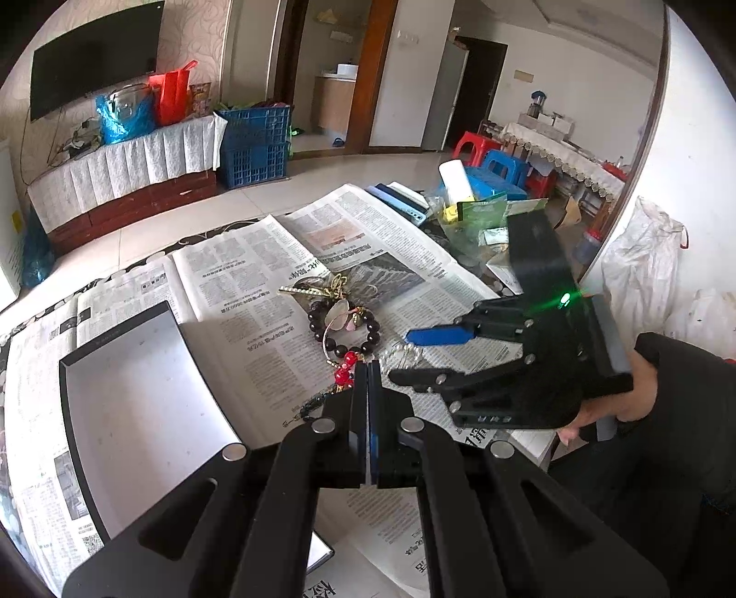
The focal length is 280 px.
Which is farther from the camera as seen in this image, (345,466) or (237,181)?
(237,181)

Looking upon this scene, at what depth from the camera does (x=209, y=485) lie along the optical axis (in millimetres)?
52

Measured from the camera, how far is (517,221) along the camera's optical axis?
14.7 centimetres

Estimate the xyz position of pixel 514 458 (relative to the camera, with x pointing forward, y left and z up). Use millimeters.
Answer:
(60, -41, -42)

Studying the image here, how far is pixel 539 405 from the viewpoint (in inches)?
5.09

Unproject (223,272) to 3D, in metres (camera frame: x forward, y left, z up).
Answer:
(0.364, 0.198, 0.043)

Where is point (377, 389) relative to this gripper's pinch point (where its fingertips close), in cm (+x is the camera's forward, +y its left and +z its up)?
(-3.0, -0.5, 0.3)

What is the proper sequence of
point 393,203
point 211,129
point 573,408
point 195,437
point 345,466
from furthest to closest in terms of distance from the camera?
point 211,129 → point 393,203 → point 195,437 → point 573,408 → point 345,466

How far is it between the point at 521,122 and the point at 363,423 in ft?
13.717

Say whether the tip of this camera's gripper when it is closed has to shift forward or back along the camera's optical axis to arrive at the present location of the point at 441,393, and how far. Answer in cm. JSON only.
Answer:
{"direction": "forward", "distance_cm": 4.5}

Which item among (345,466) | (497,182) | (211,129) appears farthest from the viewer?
(211,129)

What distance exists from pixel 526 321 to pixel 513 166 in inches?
81.24

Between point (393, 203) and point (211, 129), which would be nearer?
point (393, 203)

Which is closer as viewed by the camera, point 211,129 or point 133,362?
point 133,362

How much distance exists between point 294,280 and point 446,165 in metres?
0.398

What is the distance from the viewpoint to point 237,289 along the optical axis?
344 mm

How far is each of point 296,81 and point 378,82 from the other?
115.2cm

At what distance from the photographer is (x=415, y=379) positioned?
0.201m

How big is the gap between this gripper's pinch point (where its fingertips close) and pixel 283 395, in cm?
15.7

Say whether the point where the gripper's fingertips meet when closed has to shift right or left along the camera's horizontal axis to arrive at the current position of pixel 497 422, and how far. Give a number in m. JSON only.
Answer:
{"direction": "right", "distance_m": 0.079}

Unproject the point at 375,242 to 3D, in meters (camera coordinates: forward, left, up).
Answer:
(0.473, -0.019, 0.102)

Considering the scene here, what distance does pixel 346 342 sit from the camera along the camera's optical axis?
31.7 cm

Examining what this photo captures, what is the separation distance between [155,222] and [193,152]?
0.430m

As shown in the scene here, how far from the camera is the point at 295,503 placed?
49 millimetres

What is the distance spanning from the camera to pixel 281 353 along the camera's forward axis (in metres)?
0.289

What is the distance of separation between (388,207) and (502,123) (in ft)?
13.359

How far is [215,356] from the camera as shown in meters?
0.270
